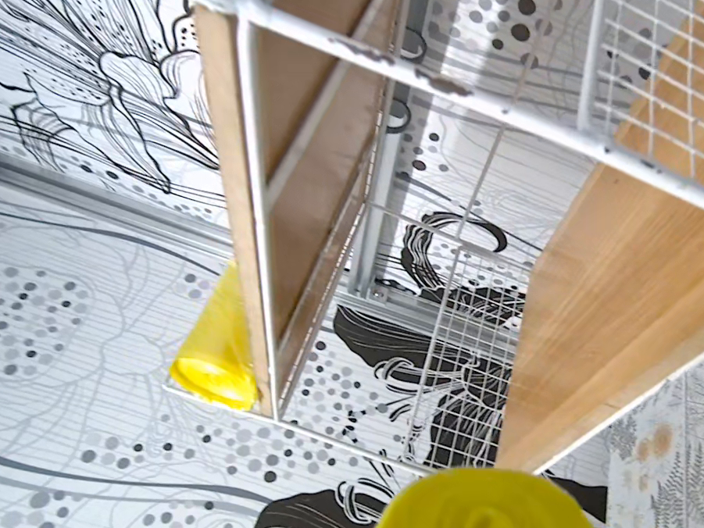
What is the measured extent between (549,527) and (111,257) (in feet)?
2.737

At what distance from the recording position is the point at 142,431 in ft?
2.352

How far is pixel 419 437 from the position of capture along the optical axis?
0.732 meters

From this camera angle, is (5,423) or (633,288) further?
(5,423)

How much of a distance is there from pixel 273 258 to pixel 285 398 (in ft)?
0.560

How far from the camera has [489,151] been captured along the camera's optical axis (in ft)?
1.781

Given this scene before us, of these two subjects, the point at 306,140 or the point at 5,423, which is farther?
the point at 5,423

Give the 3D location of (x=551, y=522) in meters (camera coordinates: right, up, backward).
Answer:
(0.030, -0.037, -0.074)

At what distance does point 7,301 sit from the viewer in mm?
789

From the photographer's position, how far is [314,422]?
2.410ft

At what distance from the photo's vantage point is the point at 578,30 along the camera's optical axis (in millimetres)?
416

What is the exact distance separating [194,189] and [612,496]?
0.681 metres

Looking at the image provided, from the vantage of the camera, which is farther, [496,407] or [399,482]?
[496,407]

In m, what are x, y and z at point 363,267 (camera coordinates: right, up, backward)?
(0.022, -0.005, -0.756)

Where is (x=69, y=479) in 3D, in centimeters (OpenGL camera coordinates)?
(-31.1, -23.3, -68.6)

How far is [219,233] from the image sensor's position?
2.751 feet

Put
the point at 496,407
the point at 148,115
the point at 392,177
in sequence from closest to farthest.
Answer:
the point at 392,177
the point at 148,115
the point at 496,407

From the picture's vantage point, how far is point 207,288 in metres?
0.820

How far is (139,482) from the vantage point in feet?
2.259

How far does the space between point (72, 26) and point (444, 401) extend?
23.29 inches

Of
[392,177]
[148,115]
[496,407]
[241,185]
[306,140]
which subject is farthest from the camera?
[496,407]

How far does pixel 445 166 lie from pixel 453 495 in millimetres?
531

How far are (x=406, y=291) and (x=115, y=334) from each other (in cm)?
38.6
